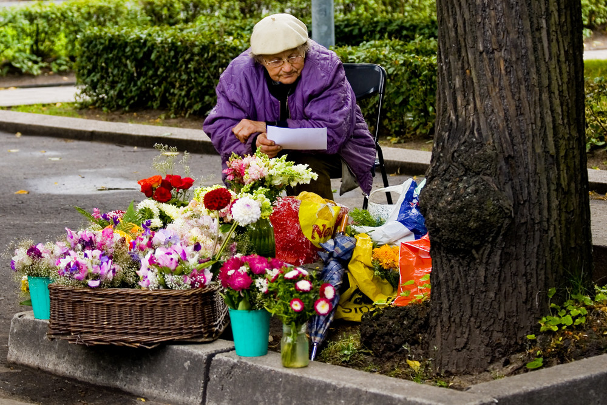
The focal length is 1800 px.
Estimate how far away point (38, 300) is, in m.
7.78
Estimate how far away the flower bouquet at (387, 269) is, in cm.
808.6
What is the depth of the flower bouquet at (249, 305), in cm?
678.1
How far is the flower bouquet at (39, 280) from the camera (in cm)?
776.6
